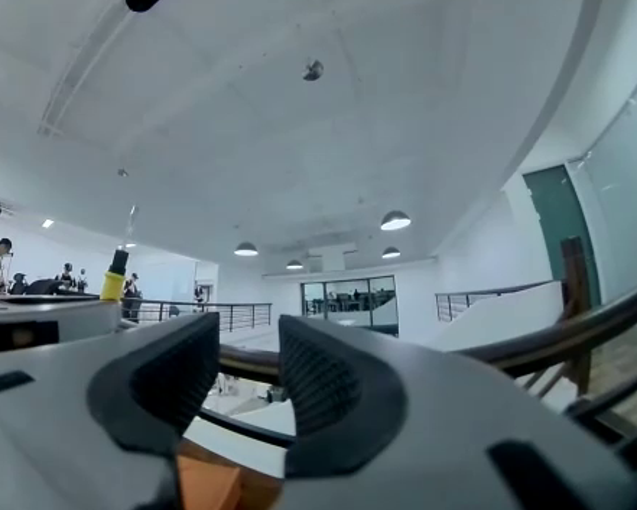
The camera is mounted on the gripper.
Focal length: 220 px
As seen in the photo, which lies farther from the camera: the surface at 87,100 or the surface at 429,301?
The surface at 429,301
Estimate the distance between the camera and the surface at 340,42. (Unit: feet)
5.3 feet
Along the viewing direction, how far away is the surface at 208,207 (feet)?
13.1 feet
is the surface at 295,93 nearer to camera compared to the surface at 426,311
Answer yes or no.
Yes
Could you estimate how far the surface at 221,146 is from the camera (feet)?
8.8 feet
What's the 3D distance the surface at 87,100 to the surface at 221,146 (feet)?
6.7 feet
How far from the surface at 426,311 is the surface at 429,301 (feet)?
0.9 feet
